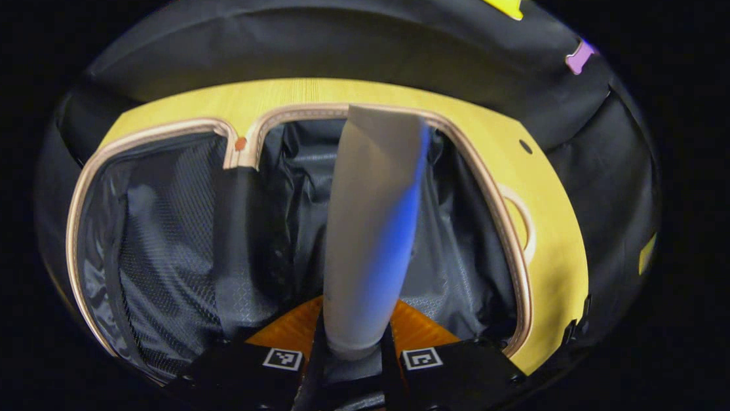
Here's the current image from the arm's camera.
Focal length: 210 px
Q1. Let me check the distance from the open suitcase near (516, 258) to the white tube near (371, 231). In mm, please. Leave out the unit.
A1. 155

Q2. Pick the farther one: the spot at pixel (233, 234) or the open suitcase near (516, 258).
A2. open suitcase near (516, 258)

Q3. Depth estimate for the white tube near (371, 231), please. In mm, please. Leave out the unit.
A3. 63

